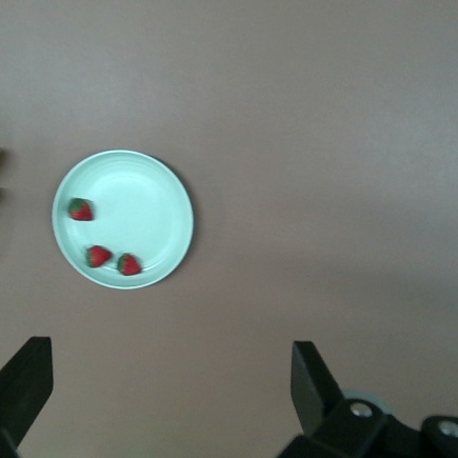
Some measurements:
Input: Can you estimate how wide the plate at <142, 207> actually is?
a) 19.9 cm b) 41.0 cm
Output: a) 19.9 cm
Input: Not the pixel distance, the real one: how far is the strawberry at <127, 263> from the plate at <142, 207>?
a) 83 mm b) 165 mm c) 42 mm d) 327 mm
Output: a) 83 mm
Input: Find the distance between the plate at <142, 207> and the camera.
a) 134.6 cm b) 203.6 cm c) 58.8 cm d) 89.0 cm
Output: c) 58.8 cm
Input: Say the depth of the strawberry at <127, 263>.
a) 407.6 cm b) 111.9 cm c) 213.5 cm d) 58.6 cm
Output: d) 58.6 cm
